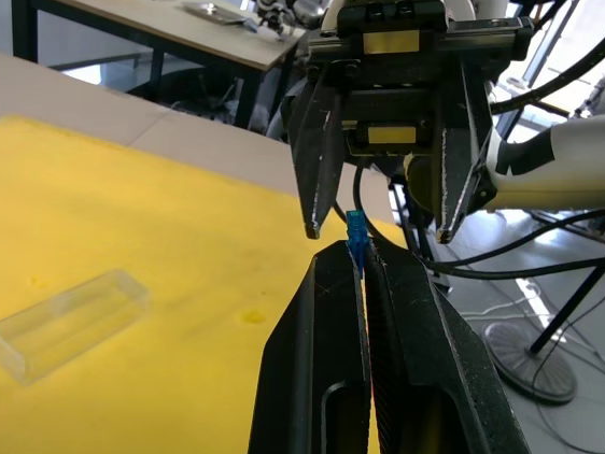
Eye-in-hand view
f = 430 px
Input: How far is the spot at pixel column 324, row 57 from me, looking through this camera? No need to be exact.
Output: About 15 cm.
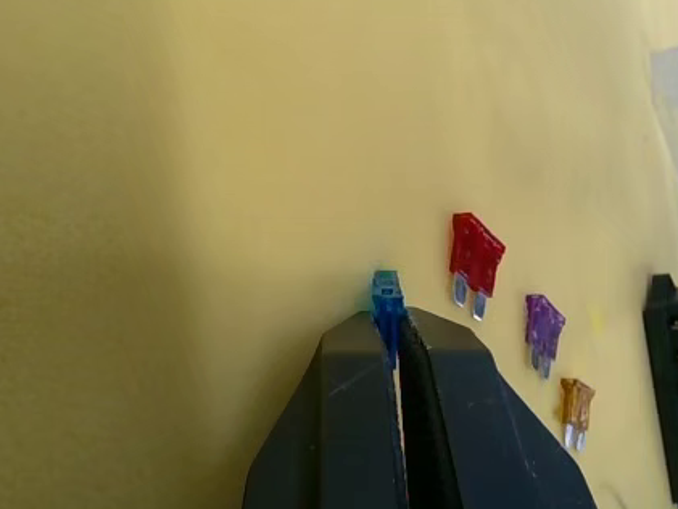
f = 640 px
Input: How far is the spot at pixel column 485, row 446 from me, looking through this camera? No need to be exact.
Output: About 6 cm.
